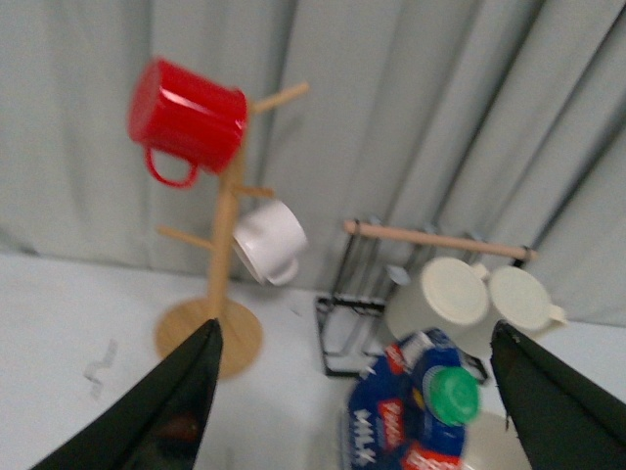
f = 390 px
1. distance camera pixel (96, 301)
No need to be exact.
I'd estimate 19 inches.
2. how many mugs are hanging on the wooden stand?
Two mugs are on the wooden stand.
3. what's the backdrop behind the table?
It's a light grey curtain hanging in folds.
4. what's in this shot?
A wooden mug tree holding mugs stands on a white surface next to a black rack with pale cups, with a blue bottle with a green cap in front and the dark gripper fingers at the bottom.
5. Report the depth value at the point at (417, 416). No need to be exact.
About 10 inches from the camera.
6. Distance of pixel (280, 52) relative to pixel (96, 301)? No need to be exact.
Looks like 14 inches.
